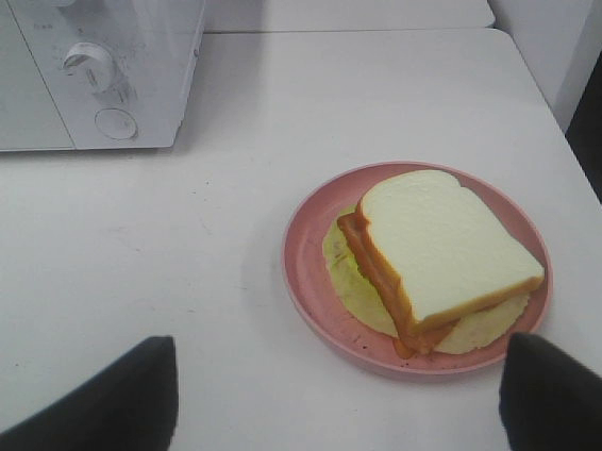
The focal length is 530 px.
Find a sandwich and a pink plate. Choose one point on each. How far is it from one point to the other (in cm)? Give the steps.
Sandwich: at (431, 252), depth ≈ 38.9 cm
Pink plate: at (367, 348), depth ≈ 38.9 cm
Difference in the image plane ≈ 8.4 cm
Depth difference = 38.9 − 38.9 = 0.0 cm
Straight-line distance = √(difference in the image plane² + depth difference²) = √(8.4² + 0.0²) = 8.4 cm
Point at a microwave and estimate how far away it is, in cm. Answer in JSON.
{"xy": [98, 71], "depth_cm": 43.2}
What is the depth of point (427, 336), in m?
0.37
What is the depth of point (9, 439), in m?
0.08
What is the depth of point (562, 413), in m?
0.09
